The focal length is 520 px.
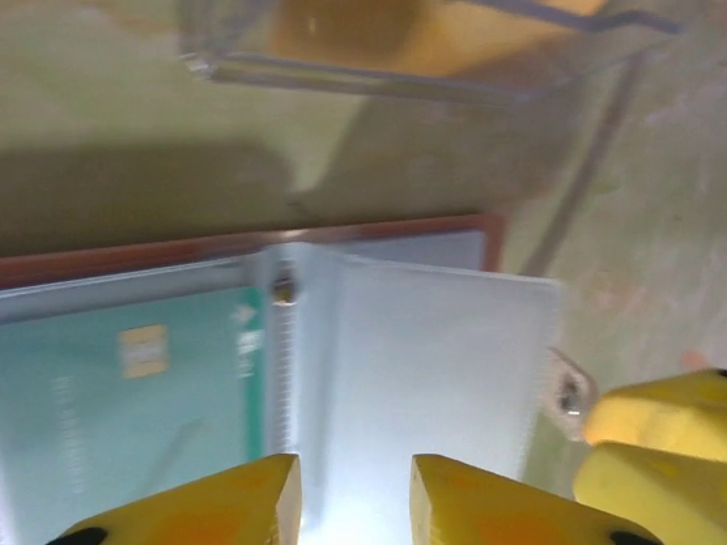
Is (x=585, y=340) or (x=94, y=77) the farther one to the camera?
(x=585, y=340)

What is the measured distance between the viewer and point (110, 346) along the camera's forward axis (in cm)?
9.7

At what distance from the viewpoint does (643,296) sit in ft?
0.87

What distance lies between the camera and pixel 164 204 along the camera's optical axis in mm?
107

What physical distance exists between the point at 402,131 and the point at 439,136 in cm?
1.4

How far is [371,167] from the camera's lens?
0.14 meters

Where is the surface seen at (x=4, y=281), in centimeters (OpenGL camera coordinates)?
(-6.5, -0.2, -9.1)

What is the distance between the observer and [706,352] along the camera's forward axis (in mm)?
354

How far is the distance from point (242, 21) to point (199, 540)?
0.10 metres

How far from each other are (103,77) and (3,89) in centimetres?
1.6

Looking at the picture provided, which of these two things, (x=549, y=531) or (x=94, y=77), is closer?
(x=549, y=531)

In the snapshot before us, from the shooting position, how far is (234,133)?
0.11 m

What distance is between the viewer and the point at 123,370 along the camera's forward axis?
0.10 meters

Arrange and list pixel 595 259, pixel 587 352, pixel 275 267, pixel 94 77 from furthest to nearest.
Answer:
1. pixel 587 352
2. pixel 595 259
3. pixel 275 267
4. pixel 94 77

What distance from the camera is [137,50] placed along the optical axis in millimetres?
96

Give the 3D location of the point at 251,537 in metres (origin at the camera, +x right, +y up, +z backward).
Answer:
(-0.014, -0.033, -0.062)

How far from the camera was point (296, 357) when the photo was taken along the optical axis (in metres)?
0.12

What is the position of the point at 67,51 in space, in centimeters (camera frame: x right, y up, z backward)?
(-5.2, 3.9, -8.9)

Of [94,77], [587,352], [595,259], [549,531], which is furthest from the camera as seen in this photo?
[587,352]

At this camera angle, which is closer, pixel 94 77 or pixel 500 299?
pixel 94 77

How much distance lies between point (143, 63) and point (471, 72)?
0.09 metres

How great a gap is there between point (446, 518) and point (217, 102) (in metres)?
0.09

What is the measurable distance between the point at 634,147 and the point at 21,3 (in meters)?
0.21
